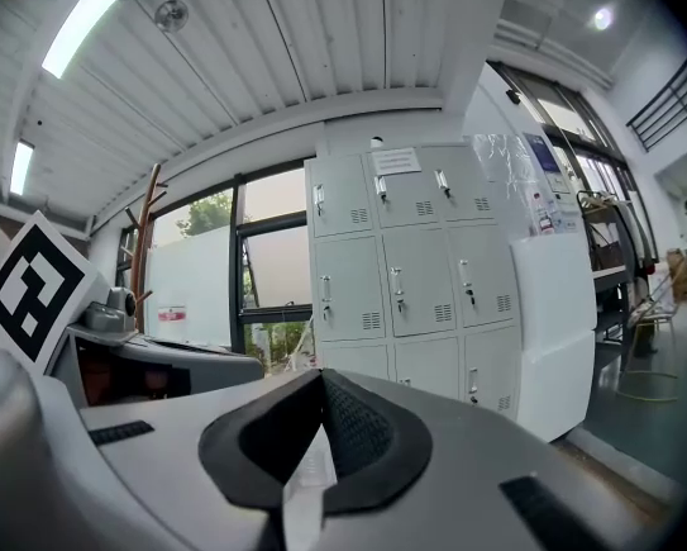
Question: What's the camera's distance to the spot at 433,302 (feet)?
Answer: Roughly 2.4 feet from the viewpoint.

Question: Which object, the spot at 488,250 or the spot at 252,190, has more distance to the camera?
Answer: The spot at 252,190 is deeper.

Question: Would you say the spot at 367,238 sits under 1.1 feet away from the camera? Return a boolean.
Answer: false

